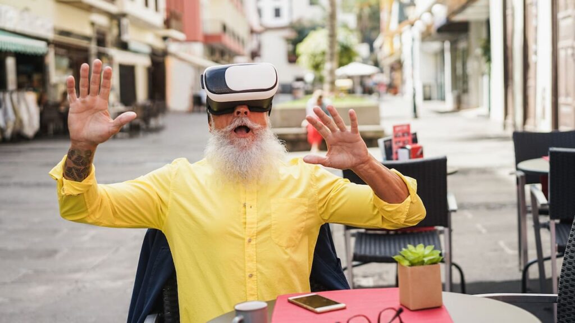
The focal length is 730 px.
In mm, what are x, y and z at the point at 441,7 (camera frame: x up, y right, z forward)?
(5136, 5108, 24250)

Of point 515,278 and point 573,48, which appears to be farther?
point 573,48

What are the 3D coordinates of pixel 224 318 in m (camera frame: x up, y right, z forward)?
(-0.46, -0.18, 2.15)

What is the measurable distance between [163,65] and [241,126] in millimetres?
38441

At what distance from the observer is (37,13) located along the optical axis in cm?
2184

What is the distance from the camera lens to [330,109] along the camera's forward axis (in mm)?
2434

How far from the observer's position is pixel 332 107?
2490mm

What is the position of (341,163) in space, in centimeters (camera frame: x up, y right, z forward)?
(-1, 18, 244)

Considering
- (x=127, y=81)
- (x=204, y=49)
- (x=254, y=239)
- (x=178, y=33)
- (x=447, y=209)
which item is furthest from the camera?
(x=204, y=49)

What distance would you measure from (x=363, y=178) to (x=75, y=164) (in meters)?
0.99

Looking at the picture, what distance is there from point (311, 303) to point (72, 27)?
969 inches

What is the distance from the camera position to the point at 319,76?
4359cm

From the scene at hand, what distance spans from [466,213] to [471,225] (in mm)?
594

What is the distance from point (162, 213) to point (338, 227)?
4.81 m

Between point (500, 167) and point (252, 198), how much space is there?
29.4ft

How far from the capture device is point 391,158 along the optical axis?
5102 millimetres

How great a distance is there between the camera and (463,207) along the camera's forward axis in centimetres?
807

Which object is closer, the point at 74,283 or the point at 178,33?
the point at 74,283

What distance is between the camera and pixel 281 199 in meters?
2.72

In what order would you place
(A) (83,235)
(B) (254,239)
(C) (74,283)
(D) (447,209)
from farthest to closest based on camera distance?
(A) (83,235) > (C) (74,283) > (D) (447,209) > (B) (254,239)

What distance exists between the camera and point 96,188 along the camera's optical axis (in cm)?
261

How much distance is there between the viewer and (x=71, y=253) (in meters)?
6.49

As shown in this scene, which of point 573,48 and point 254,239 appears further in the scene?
point 573,48
